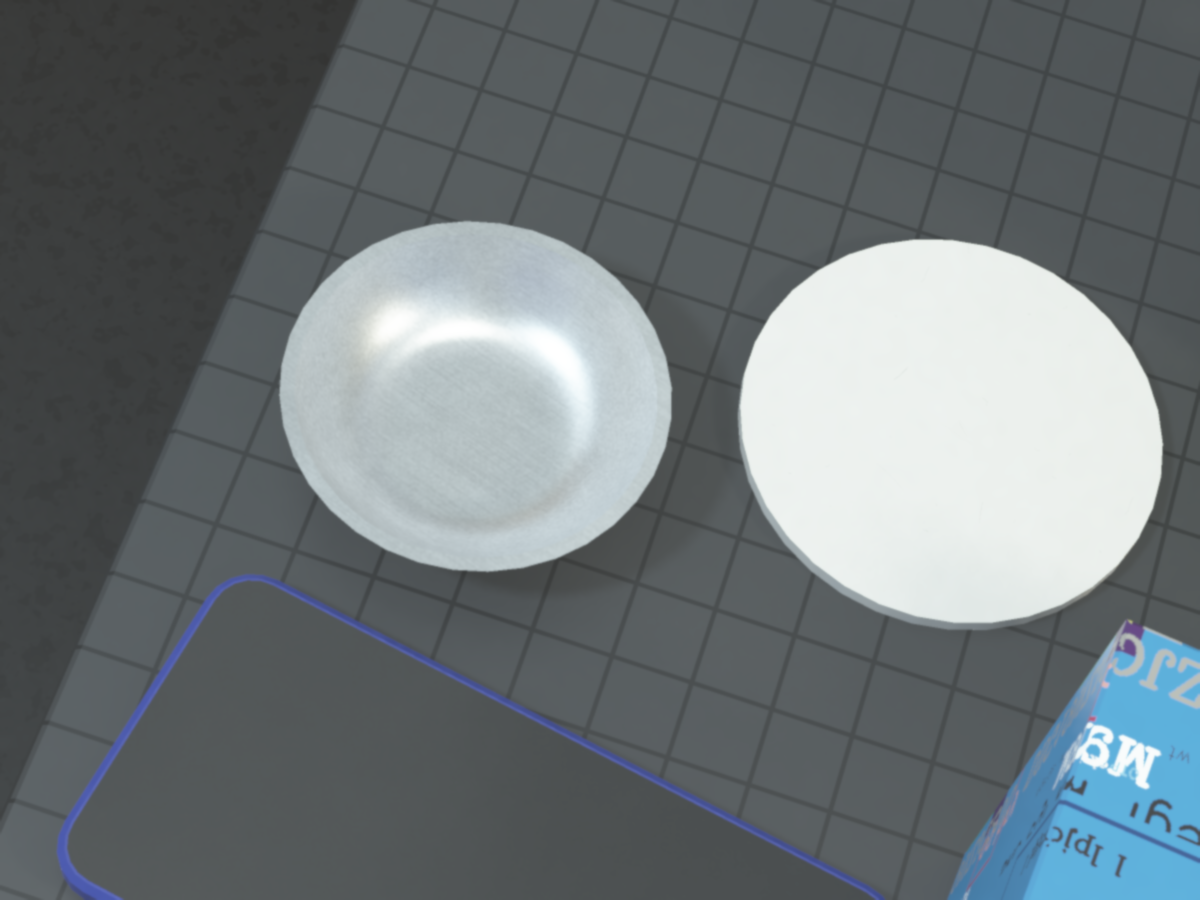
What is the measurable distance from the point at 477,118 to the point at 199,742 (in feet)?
0.533

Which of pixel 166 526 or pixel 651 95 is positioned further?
pixel 651 95

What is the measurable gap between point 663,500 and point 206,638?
102 millimetres

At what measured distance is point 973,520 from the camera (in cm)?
60.4

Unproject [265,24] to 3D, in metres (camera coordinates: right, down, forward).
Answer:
(-0.160, -0.203, 1.360)

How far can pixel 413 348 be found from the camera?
1.995 ft

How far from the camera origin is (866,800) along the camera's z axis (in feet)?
1.897

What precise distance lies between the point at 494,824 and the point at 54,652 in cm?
68.4

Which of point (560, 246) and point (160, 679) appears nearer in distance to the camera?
point (160, 679)

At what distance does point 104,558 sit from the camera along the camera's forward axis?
1231 millimetres

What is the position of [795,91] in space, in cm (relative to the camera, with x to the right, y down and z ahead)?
(4.5, -8.2, 65.2)

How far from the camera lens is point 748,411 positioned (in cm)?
61.0

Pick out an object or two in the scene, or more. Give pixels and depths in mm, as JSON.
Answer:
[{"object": "bowl", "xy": [475, 396], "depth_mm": 605}]

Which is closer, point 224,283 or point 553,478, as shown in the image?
point 553,478

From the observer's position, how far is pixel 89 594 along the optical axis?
48.17 inches

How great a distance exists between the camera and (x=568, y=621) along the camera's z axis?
23.19 inches

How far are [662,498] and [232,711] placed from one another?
103 millimetres

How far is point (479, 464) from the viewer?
0.598 meters
